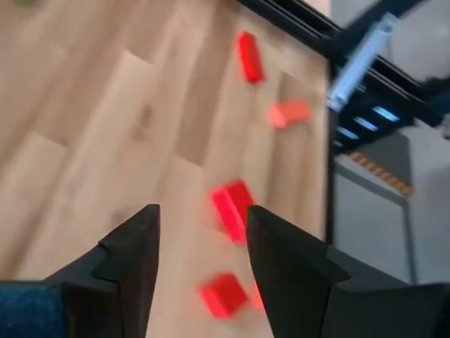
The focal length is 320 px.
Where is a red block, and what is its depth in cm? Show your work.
Location: (223, 295)
Opposite edges: (213, 279), (234, 313)
Size in the image = √((234 - 213)² + (313 - 279)²) = 40 px
Actual size ≈ 3.5 cm
Distance = focal length · actual size / size in the image = 320 · 3.5 / 40 = 28.0 cm
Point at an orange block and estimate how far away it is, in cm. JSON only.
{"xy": [286, 114], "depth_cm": 43.1}
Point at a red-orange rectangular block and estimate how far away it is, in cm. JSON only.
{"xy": [247, 43], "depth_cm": 45.2}
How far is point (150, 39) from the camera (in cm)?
39.3
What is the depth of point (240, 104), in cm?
41.9
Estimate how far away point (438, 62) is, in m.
2.50
